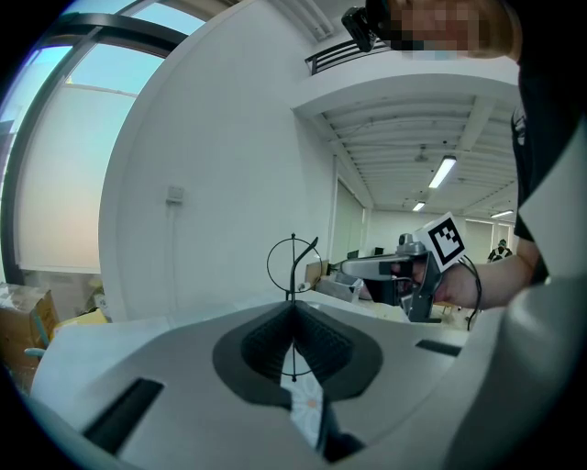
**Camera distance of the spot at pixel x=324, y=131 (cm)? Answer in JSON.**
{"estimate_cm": 158.5}

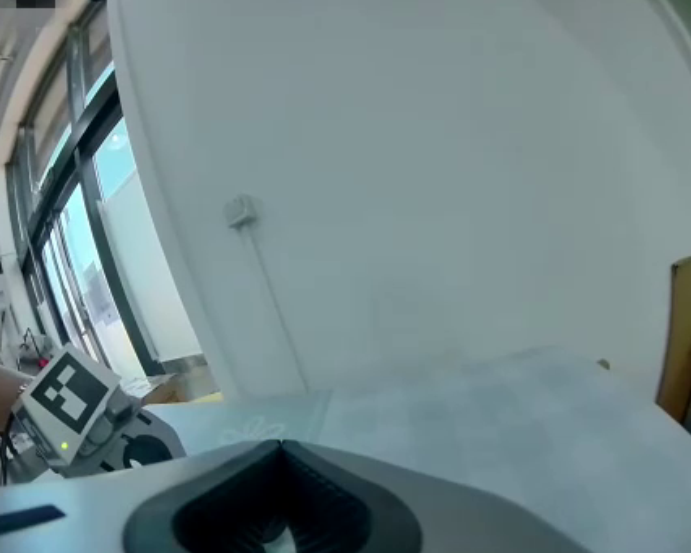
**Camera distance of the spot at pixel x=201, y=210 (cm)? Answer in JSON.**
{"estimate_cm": 73.7}

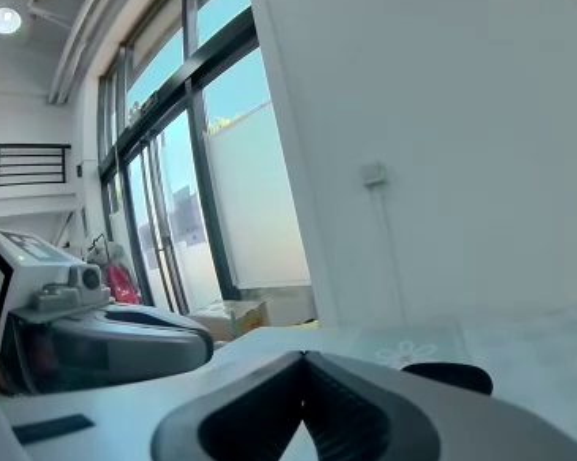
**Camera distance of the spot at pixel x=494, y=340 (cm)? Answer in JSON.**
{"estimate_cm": 38.9}

